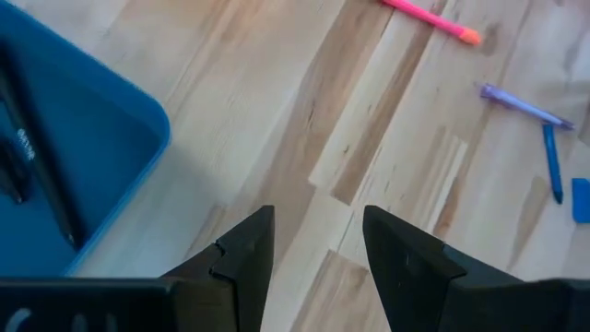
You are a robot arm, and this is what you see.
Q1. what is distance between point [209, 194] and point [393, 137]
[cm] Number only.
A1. 16.6

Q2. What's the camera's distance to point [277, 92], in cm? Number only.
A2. 24.0

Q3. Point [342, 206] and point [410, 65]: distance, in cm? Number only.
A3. 14.7

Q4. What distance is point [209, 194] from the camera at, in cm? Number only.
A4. 22.3

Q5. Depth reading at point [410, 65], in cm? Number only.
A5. 27.7

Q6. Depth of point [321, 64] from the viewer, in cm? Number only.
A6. 25.1

